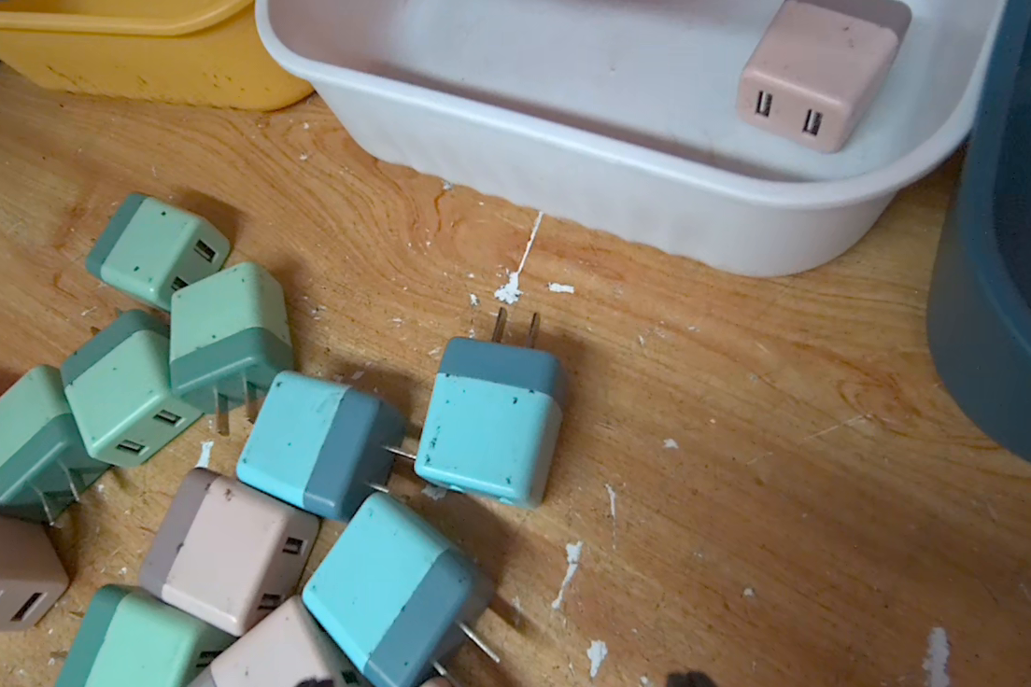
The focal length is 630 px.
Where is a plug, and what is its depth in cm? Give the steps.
Position in the image: (820, 64)
Edges: (765, 32), (879, 89)
Apparent span = √((879 − 765)² + (89 − 32)²) = 127 px
Physical span ≈ 4.2 cm
Distance = focal length × physical span ÷ apparent span = 630 × 4.2 ÷ 127 = 20.8 cm
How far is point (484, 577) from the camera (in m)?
0.20
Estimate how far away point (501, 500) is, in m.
0.20
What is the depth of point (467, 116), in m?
0.19
